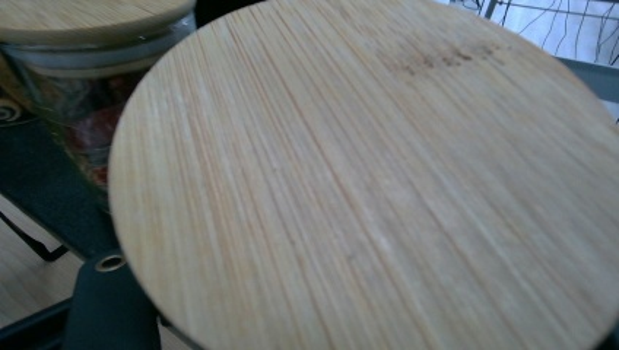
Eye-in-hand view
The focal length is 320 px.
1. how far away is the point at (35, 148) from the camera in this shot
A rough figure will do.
0.17 metres
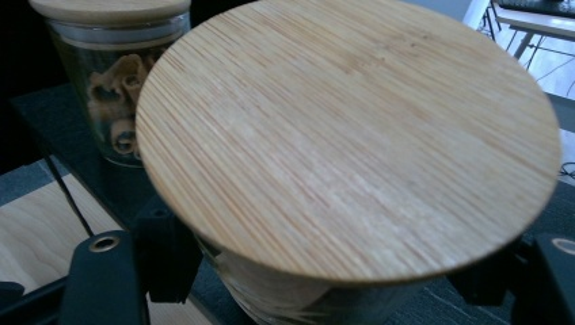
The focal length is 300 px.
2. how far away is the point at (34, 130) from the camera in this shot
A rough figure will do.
0.18 metres
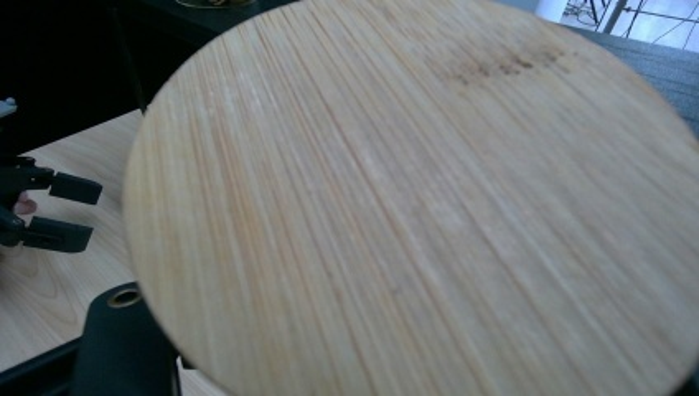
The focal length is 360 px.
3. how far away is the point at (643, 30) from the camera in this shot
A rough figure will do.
1.61 metres
